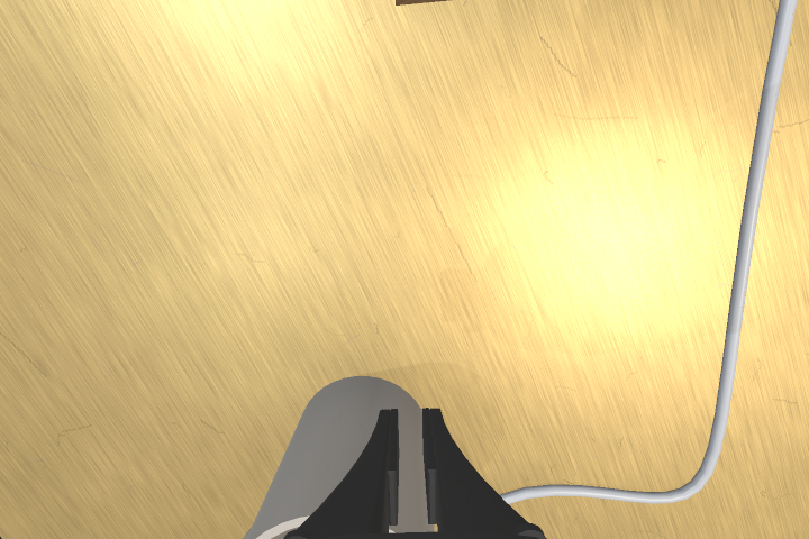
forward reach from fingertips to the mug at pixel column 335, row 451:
0.8 in
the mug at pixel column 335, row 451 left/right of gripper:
Left
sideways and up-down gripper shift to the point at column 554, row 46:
2.4 in right and 5.2 in up
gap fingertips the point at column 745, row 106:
7.6 in
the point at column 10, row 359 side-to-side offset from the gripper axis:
7.9 in left
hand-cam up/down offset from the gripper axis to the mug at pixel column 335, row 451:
0.9 in down
